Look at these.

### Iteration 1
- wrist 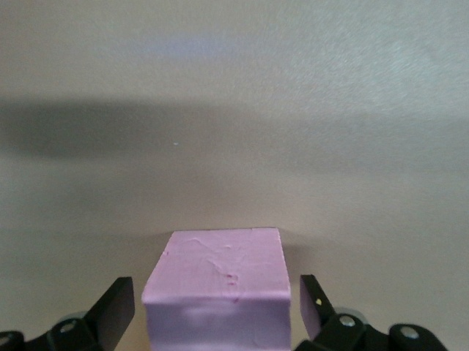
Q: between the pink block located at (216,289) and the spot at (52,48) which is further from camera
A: the spot at (52,48)
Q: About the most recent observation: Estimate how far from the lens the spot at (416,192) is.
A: 160mm
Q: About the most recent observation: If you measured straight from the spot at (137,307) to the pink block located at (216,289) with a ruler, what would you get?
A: 103mm

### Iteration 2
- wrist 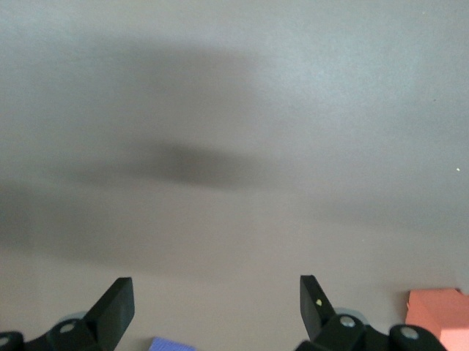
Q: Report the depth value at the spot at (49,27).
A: 259mm
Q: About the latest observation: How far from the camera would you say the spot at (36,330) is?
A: 396mm
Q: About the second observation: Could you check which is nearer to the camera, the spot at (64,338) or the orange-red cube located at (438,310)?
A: the spot at (64,338)
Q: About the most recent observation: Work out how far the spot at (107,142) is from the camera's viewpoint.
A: 296mm
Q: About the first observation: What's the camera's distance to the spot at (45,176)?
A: 165mm
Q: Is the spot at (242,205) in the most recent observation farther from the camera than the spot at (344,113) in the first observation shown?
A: yes
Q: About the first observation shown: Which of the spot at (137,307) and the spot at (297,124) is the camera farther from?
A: the spot at (137,307)
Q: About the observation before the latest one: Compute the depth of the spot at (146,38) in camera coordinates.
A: 142mm
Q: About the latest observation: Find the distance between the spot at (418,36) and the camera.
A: 250mm
